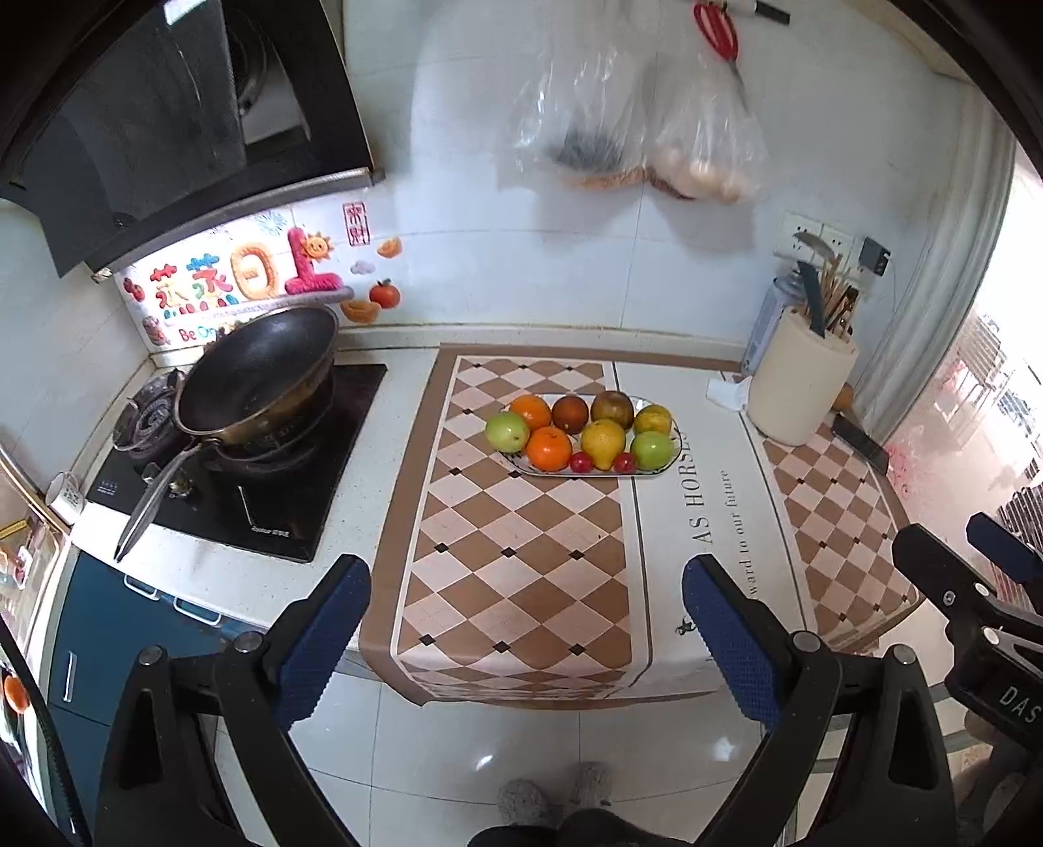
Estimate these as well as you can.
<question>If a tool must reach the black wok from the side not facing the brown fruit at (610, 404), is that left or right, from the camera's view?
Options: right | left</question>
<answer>left</answer>
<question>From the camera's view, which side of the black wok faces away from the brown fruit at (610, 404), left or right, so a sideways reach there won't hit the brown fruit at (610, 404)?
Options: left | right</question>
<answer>left</answer>
